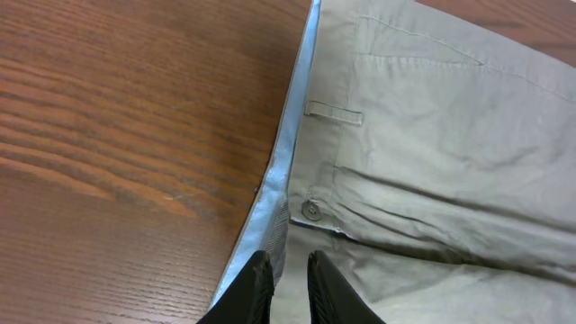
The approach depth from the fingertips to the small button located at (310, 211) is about 12.4 cm.
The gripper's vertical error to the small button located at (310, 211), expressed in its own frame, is 6.7 cm down.
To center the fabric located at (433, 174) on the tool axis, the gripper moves 13.2 cm right and 5.6 cm down.
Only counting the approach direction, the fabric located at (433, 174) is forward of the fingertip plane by 16.6 cm.
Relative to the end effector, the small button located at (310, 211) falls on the right.
